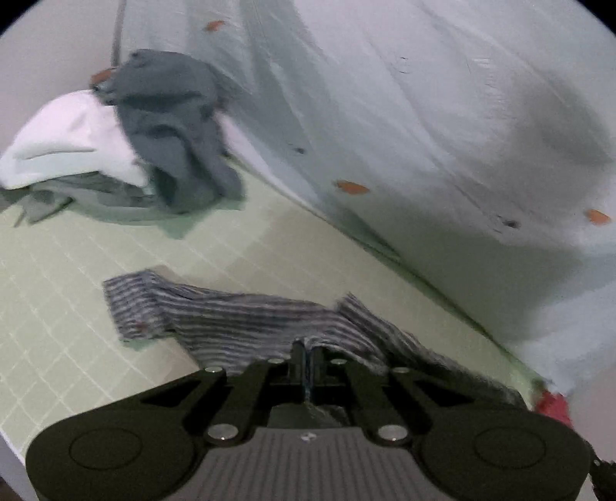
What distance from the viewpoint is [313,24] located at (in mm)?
315

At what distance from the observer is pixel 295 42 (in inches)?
13.77

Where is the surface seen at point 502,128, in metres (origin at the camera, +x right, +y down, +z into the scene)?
(0.288, -0.211, 0.318)

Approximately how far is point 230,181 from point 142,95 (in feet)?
0.715

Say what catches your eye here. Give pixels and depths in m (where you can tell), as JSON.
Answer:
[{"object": "navy-and-white checked garment", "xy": [238, 320]}, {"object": "green gridded mat", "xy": [77, 293], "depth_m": 0.278}]

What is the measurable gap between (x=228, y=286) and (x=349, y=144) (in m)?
0.293

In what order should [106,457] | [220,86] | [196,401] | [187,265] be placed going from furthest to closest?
[220,86] → [187,265] → [196,401] → [106,457]

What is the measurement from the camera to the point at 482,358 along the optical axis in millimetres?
479

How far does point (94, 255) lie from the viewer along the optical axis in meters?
0.319

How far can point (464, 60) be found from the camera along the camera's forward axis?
10.99 inches

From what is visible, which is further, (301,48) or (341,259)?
(341,259)

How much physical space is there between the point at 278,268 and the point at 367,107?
28.4 cm

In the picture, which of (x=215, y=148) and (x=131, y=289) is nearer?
(x=131, y=289)

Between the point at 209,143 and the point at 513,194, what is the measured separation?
1.700ft

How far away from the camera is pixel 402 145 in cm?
39.8

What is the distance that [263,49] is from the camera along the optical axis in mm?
382

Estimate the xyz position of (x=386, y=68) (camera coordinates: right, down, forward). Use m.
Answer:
(0.113, -0.296, 0.333)

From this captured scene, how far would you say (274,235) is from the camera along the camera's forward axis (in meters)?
0.475
